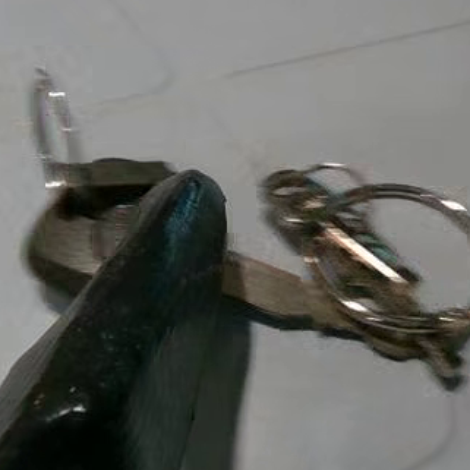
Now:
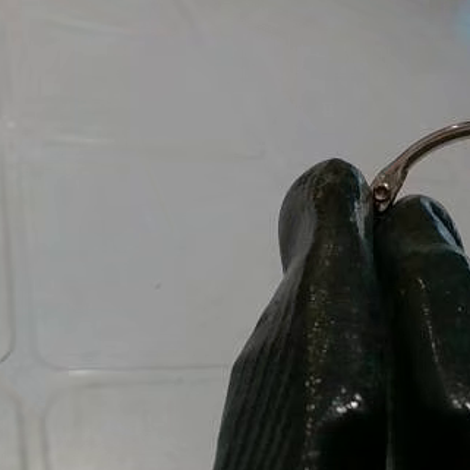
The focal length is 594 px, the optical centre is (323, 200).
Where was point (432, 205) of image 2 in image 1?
on the gripper
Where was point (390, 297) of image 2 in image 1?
on the gripper
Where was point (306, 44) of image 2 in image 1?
out of view
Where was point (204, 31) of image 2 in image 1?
out of view
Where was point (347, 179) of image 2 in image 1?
on the gripper
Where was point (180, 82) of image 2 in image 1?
out of view
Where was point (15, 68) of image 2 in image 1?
out of view
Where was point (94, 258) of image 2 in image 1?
out of view
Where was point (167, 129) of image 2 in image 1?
out of view
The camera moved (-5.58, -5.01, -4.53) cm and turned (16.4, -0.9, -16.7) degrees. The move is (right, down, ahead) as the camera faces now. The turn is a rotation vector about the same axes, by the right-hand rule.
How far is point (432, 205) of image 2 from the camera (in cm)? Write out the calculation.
In image 1: it moves with the camera, so can't triangulate
Estimated depth: about 9.5 cm
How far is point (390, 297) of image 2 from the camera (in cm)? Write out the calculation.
In image 1: it moves with the camera, so can't triangulate
Estimated depth: about 7.2 cm
